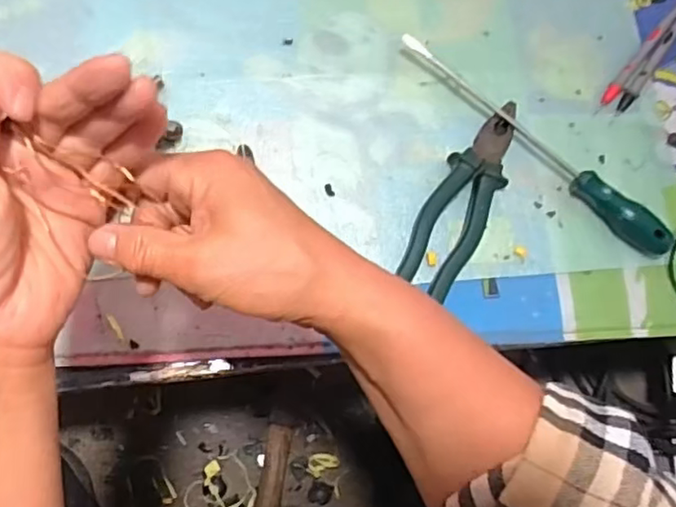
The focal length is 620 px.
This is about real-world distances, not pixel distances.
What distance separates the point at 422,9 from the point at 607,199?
0.24m

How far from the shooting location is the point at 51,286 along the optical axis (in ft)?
0.81

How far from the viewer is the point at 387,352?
274mm

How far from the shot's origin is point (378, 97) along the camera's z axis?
1.860 feet

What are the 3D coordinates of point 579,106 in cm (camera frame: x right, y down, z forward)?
(22.2, -13.8, 59.6)

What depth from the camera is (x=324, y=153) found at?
54.7 centimetres

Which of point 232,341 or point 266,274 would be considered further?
point 232,341

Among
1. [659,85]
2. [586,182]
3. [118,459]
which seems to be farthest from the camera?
[118,459]

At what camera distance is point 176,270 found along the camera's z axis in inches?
10.31

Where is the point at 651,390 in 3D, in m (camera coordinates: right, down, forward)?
(0.398, 0.174, 0.848)

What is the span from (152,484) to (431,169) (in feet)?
1.65

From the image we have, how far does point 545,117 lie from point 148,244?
44.2cm

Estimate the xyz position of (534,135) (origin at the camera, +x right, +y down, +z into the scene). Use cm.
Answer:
(17.6, -10.8, 57.9)

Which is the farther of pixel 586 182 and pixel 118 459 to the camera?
pixel 118 459

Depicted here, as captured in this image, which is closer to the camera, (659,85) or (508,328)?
(508,328)

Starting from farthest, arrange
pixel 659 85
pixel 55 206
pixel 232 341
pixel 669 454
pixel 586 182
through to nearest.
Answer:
pixel 669 454
pixel 659 85
pixel 586 182
pixel 232 341
pixel 55 206

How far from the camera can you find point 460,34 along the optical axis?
0.59m

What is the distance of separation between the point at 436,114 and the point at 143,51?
275 millimetres

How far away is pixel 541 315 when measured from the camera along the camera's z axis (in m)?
0.54

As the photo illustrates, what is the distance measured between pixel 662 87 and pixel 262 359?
0.46m

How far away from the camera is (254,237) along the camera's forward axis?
26.1cm

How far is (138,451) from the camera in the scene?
745 millimetres

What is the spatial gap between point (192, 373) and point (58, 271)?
265mm
